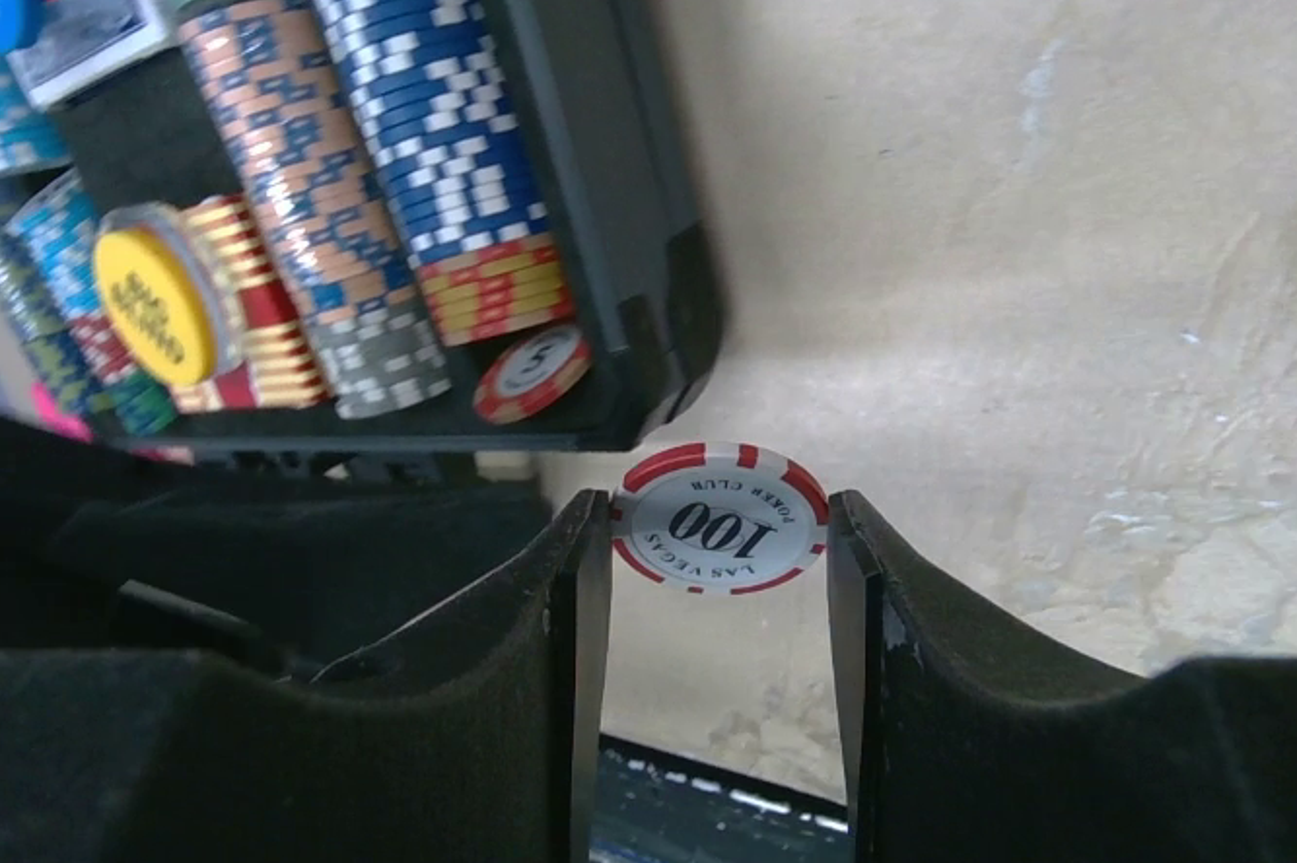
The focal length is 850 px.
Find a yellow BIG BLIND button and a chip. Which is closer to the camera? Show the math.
Yellow BIG BLIND button: at (156, 310), depth ≈ 25.2 cm
Chip: at (718, 504), depth ≈ 14.6 cm
Comparison: 14.6 < 25.2
Answer: chip
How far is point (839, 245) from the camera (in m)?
0.217
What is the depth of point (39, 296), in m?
0.327
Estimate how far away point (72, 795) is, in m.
0.031
